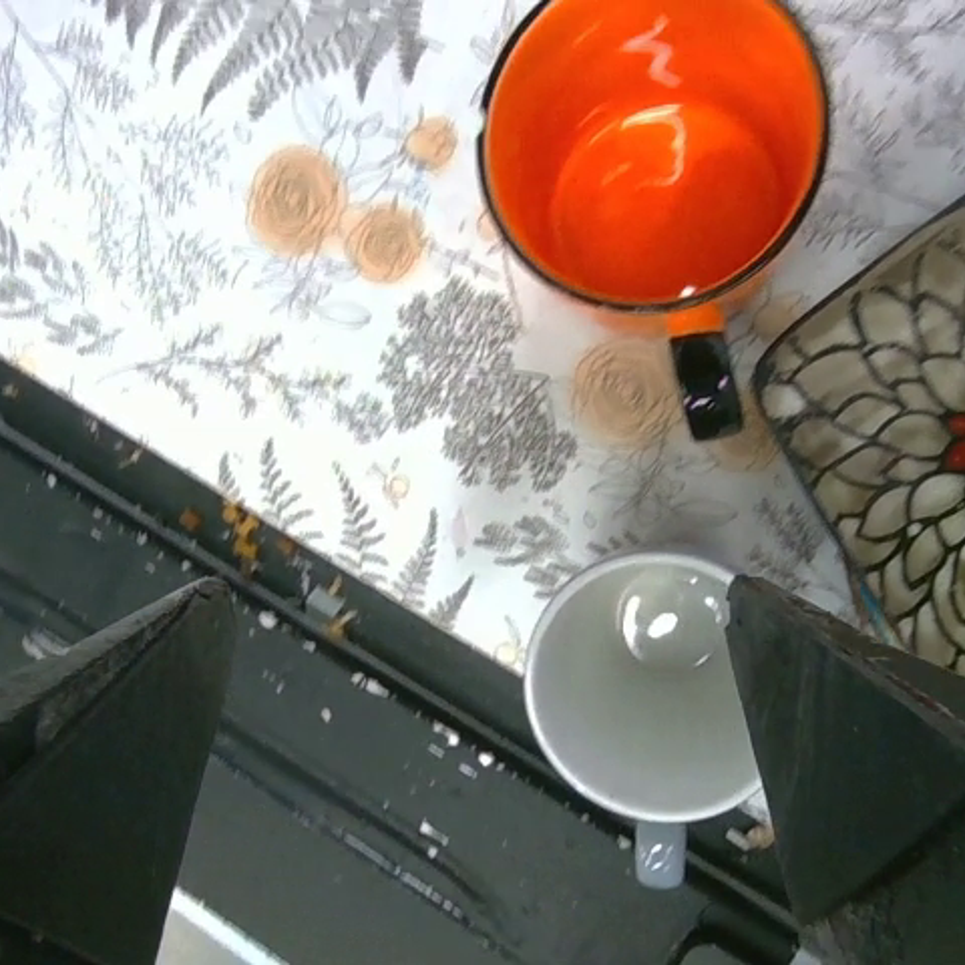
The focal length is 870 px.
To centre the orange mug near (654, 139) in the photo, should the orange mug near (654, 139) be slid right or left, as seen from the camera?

left

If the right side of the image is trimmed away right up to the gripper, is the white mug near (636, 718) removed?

yes

